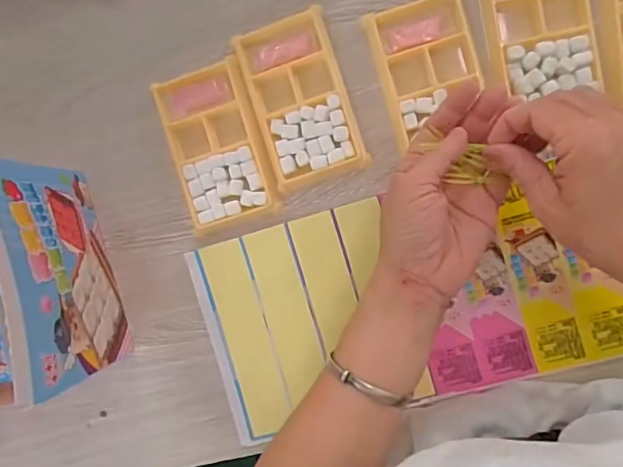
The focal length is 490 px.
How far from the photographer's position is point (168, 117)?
1.383ft

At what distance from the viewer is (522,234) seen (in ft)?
1.29

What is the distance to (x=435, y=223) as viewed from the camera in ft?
1.02

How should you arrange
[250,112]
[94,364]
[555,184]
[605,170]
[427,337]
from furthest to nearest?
1. [250,112]
2. [94,364]
3. [427,337]
4. [555,184]
5. [605,170]

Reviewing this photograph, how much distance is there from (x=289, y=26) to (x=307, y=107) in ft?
0.23

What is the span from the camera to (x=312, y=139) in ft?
1.33

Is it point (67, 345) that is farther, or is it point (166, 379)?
point (166, 379)

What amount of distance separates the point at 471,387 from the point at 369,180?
0.19 m

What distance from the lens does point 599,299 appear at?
38.8 centimetres

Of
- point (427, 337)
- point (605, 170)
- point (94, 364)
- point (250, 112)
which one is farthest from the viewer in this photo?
point (250, 112)

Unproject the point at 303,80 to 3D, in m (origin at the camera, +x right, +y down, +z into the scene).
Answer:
(-0.007, -0.127, 0.408)

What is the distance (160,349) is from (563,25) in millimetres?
422

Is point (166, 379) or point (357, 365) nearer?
point (357, 365)

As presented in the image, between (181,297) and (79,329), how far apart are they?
3.52 inches

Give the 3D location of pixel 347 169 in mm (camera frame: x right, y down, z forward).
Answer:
(30, -53, 404)

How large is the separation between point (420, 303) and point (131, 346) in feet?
0.87

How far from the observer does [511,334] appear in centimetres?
39.7

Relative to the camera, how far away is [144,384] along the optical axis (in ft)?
1.42

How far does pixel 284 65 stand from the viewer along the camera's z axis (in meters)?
0.41

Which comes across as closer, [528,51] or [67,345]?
[67,345]

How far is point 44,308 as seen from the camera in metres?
0.32

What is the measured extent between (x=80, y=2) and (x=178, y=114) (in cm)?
14.0

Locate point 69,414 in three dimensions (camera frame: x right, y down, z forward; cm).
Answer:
(-22.3, 16.7, 44.6)
